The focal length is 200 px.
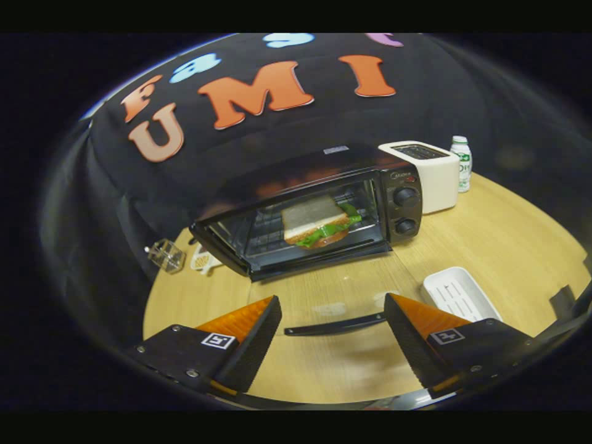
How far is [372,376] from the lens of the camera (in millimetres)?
170

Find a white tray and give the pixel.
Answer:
(460, 295)

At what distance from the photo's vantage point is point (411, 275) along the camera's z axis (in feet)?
0.919

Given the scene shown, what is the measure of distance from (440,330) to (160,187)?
0.980 metres

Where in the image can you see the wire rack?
[266,234]

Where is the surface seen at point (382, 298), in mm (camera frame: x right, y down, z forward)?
(128, 135, 266)

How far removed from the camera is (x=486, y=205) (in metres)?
0.316

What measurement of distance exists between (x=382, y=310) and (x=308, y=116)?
0.620 metres

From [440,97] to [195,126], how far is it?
0.867 metres

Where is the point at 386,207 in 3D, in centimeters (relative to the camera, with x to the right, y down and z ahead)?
(13.0, -2.5, 26.9)

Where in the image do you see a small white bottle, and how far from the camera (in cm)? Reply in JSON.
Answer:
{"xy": [466, 163], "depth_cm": 32.8}

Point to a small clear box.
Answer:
(166, 254)

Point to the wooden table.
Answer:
(504, 241)

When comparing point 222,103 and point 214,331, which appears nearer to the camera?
point 214,331

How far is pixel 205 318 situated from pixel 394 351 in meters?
0.369

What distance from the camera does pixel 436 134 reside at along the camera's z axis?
1.778ft

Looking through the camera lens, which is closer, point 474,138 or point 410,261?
point 410,261

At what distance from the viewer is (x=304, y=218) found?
337 millimetres

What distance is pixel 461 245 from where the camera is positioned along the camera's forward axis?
0.278 meters

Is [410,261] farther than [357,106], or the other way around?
[357,106]

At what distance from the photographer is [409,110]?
1.647 feet

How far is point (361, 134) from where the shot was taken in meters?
0.584

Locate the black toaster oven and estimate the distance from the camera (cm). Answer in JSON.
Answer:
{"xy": [325, 203], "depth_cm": 35.4}
